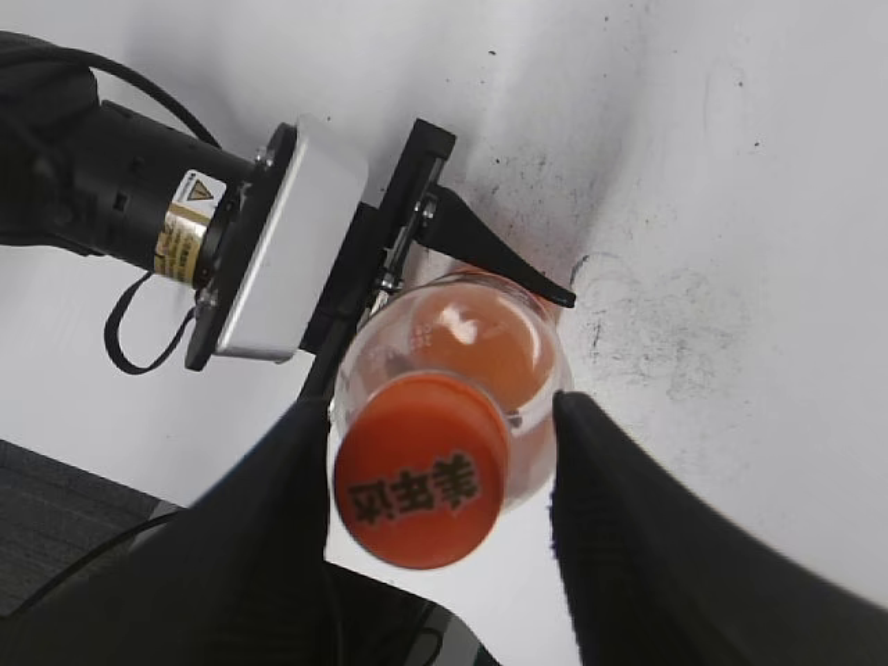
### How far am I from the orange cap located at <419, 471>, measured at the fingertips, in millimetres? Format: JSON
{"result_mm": 11}

